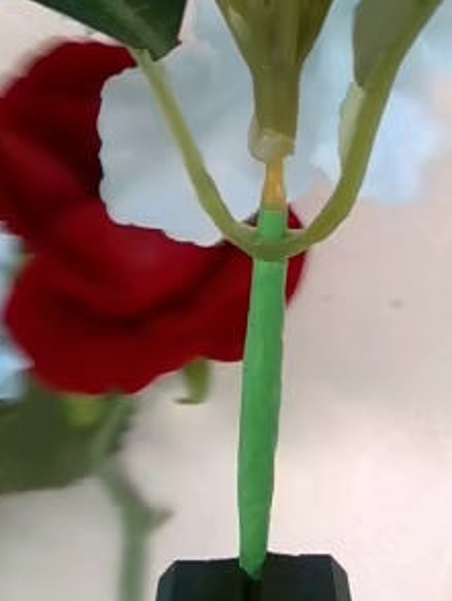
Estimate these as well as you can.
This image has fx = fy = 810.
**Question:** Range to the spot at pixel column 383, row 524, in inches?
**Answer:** 9.3 in

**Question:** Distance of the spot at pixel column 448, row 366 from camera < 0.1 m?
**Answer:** no

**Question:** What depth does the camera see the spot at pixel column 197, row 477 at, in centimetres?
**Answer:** 25.2 cm

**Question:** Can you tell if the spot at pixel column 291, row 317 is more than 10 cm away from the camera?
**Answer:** yes

